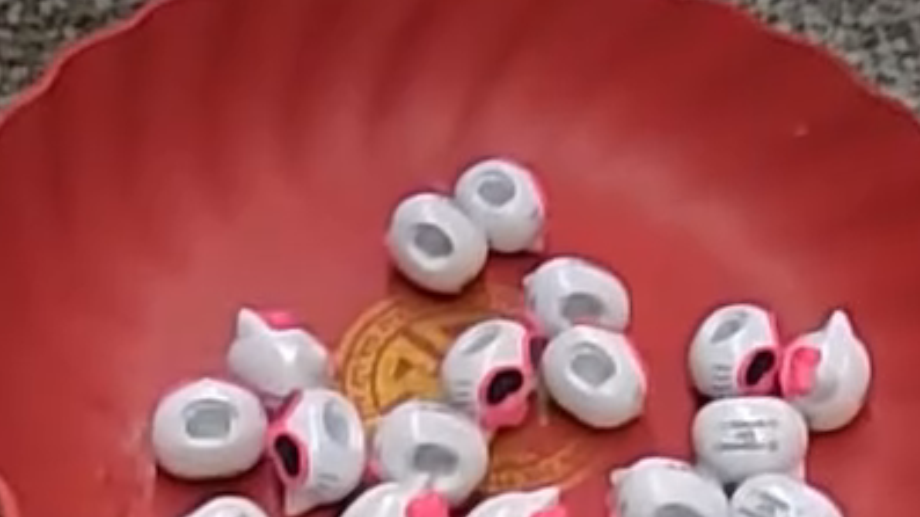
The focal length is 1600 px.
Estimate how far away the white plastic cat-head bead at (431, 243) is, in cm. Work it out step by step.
Edges: (385, 244), (488, 244)
Physical size ≈ 2.6 cm
Size in pixels = 488 - 385 = 103 px
Depth = focal length * physical size / size in pixels = 1600 * 2.6 / 103 = 40.4 cm
